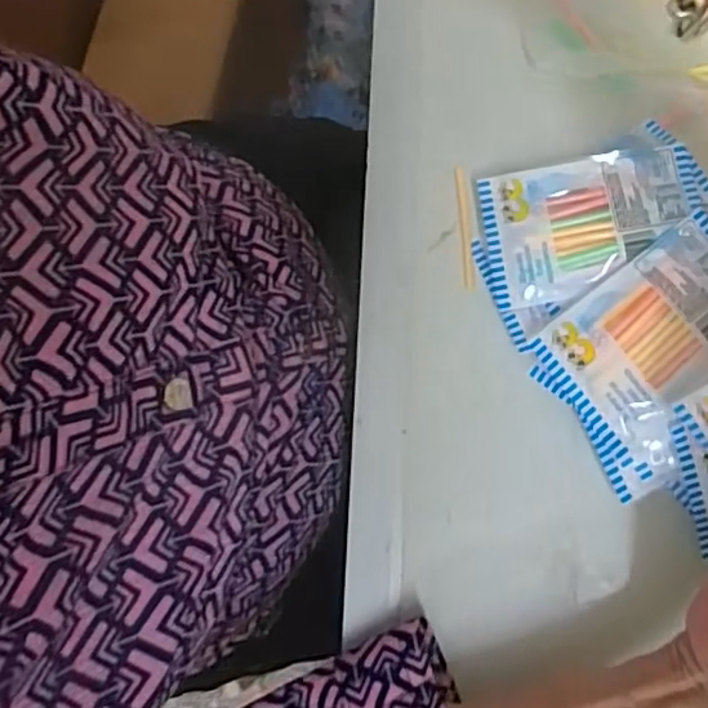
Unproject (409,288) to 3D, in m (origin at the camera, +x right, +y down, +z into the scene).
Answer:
(0.030, -0.034, 0.372)

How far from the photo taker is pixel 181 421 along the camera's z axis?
0.32 m

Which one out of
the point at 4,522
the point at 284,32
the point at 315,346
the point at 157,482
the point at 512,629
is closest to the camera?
the point at 4,522

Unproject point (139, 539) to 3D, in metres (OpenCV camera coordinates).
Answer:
(-0.071, 0.062, 0.308)

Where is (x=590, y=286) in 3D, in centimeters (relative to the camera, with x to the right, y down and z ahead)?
(11.1, -3.1, 33.2)

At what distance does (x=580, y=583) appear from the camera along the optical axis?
347mm

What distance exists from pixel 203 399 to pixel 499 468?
0.14 m

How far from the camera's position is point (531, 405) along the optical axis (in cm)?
35.8

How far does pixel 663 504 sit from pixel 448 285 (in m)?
0.15

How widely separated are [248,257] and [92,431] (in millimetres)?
146

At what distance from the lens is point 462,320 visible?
36.7cm

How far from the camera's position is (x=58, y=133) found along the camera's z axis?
254 mm

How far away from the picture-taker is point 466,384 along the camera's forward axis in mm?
366

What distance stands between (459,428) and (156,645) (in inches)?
5.73

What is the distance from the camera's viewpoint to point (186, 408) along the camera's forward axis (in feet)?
1.05

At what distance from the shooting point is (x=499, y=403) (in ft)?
1.19

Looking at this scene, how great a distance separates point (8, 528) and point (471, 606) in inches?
7.60

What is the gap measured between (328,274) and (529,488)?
0.18 metres

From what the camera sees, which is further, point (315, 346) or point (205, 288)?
point (315, 346)

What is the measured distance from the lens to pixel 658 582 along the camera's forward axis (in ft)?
1.11

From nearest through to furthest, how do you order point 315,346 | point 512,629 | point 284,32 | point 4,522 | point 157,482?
point 4,522 → point 157,482 → point 512,629 → point 315,346 → point 284,32

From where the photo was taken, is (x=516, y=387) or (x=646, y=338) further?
(x=516, y=387)
